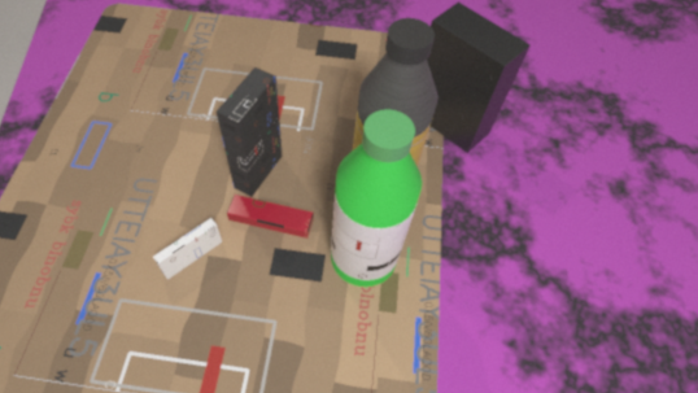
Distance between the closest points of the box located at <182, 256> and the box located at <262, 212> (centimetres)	2
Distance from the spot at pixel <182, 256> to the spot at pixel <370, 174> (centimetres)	19
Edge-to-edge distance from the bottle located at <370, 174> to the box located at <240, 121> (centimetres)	9
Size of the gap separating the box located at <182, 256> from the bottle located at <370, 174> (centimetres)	10
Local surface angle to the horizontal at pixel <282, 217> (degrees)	1
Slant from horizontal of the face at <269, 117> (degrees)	90
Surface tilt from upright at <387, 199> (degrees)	25
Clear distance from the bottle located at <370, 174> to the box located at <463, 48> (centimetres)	13
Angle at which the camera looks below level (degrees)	57
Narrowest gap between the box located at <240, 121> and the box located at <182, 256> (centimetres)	5
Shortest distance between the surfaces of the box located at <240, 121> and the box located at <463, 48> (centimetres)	14
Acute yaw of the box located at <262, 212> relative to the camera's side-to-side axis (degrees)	13
